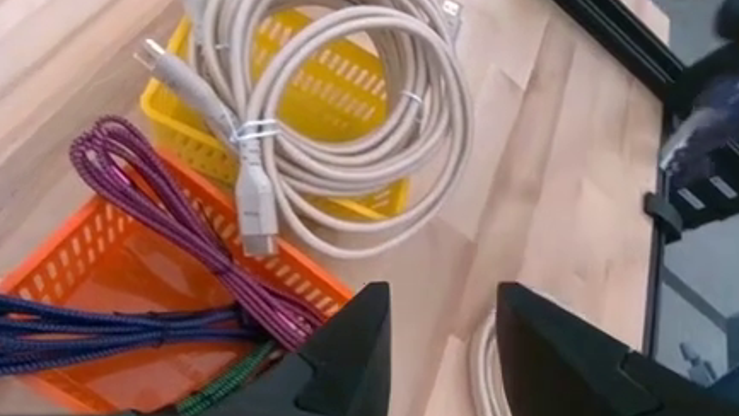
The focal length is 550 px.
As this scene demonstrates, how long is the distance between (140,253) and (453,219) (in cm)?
22.6

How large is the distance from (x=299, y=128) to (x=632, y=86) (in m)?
0.459

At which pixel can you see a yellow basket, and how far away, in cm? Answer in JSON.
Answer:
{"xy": [333, 92], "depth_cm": 38.7}

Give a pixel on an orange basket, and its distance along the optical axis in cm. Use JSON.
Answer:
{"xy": [122, 268], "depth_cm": 29.4}

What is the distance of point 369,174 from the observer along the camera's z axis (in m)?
0.300

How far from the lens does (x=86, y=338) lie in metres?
0.224

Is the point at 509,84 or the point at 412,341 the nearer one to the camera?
the point at 412,341

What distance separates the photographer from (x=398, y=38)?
0.329m

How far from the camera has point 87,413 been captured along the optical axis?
23.7 centimetres

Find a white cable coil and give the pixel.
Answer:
[360, 58]

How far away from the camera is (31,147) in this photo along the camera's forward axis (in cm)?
29.8

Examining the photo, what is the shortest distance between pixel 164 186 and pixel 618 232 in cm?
43.6

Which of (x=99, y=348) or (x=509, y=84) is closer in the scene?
(x=99, y=348)

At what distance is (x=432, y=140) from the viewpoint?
317 mm

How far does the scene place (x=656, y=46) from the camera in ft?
2.202

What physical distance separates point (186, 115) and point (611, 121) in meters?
0.475

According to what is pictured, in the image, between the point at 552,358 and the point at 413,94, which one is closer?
the point at 552,358

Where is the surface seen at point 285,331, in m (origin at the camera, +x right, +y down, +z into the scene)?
(-0.043, 0.064, 0.286)

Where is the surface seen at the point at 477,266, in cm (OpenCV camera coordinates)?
(8.3, 4.5, 42.1)

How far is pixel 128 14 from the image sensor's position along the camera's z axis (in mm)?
354
